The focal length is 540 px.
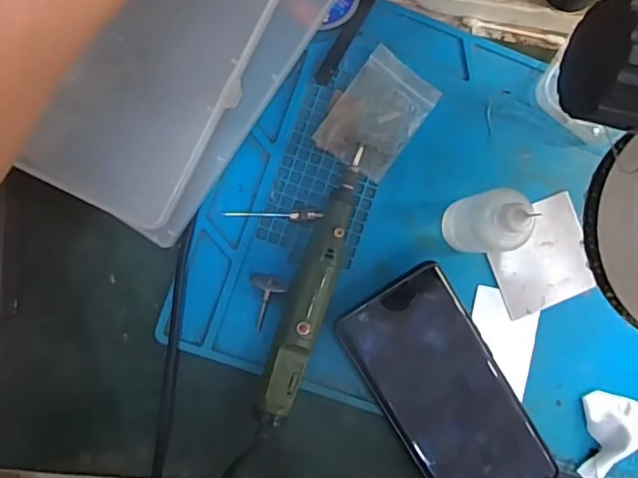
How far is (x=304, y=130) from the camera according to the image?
34.1 centimetres

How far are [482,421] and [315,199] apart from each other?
17.4 centimetres

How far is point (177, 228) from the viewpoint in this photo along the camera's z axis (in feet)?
1.03

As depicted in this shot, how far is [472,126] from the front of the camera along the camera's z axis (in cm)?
35.2

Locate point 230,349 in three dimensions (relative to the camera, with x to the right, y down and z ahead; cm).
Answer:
(-5.5, 6.9, 33.5)

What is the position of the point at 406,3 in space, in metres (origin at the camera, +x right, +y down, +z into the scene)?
(0.057, -0.153, 0.352)

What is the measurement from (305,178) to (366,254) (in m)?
0.06

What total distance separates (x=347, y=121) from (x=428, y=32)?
78 millimetres

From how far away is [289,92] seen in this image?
0.34m

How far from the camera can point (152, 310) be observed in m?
0.33

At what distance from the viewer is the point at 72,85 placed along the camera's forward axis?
1.016 ft

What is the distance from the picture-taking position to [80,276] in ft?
1.07

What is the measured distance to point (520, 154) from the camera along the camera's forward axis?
350 mm

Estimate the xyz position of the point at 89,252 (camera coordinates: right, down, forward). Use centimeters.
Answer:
(-13.8, 0.8, 32.6)

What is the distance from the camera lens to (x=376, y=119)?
13.56 inches

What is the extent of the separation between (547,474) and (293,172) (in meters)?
0.25

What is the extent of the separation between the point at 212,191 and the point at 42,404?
162 mm

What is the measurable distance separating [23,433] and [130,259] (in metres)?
0.12
